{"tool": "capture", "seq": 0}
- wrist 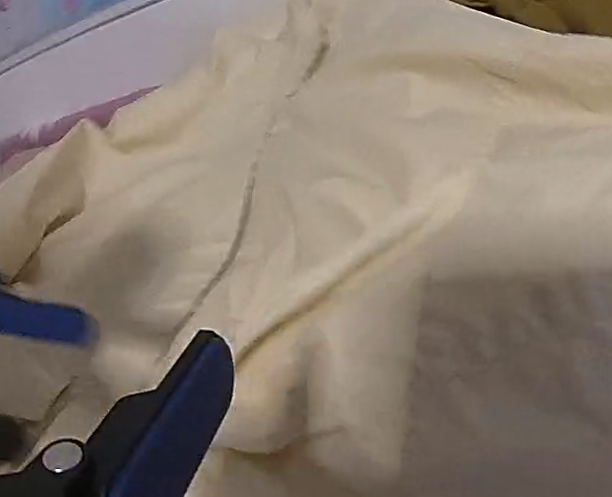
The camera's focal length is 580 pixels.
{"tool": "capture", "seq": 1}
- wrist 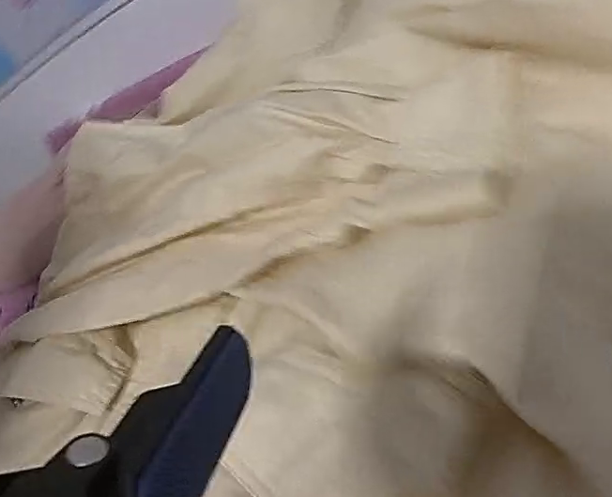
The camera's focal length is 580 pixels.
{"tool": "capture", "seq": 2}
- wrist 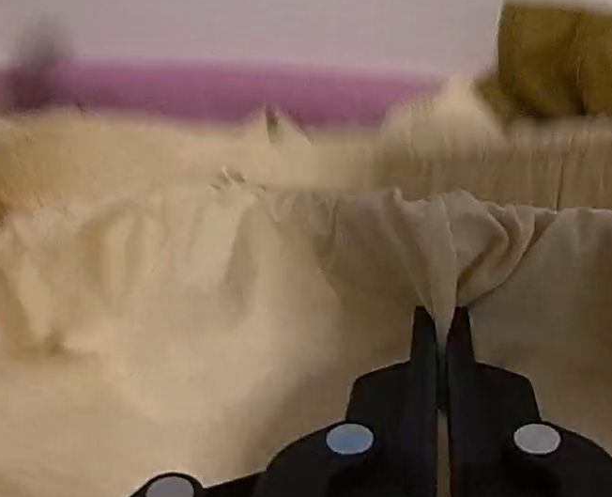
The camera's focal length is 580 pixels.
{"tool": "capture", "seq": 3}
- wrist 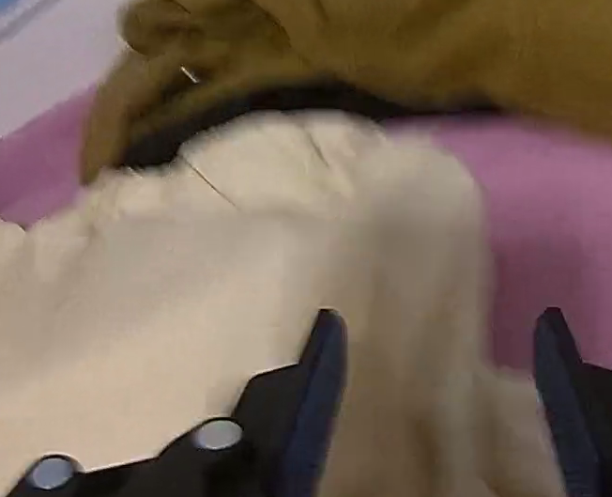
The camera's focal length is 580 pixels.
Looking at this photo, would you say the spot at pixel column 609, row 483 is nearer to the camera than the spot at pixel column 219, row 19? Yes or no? yes
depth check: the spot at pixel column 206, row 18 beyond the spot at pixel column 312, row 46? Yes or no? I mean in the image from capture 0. yes
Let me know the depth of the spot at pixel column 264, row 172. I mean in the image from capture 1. About 0.327 m.
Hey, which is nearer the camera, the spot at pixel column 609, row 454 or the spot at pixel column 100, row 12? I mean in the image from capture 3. The spot at pixel column 609, row 454 is in front.
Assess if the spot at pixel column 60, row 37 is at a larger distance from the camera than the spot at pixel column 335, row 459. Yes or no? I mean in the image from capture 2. yes
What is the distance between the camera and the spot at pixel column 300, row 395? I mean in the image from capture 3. Estimated at 0.095 m.
